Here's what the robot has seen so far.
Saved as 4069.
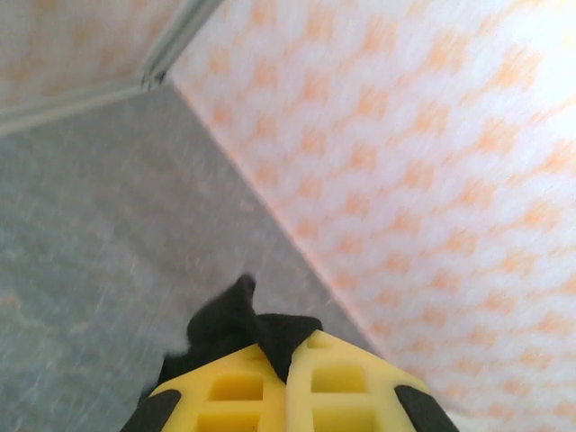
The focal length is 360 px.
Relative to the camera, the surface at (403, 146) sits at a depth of 570 mm.
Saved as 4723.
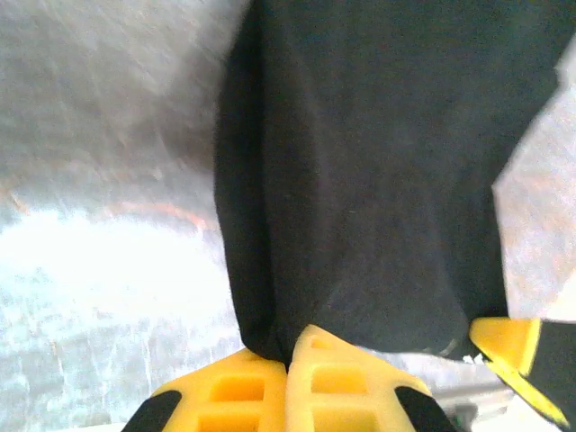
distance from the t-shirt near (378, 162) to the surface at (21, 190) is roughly 168 mm
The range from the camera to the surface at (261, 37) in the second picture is 140 mm.
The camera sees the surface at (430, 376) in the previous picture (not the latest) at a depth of 797 mm.
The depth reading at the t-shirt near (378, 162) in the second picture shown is 203 mm.
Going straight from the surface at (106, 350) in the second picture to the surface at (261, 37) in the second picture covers 146 mm.
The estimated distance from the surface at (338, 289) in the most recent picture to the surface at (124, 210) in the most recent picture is 126 mm.
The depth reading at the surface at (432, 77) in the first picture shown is 505 mm.
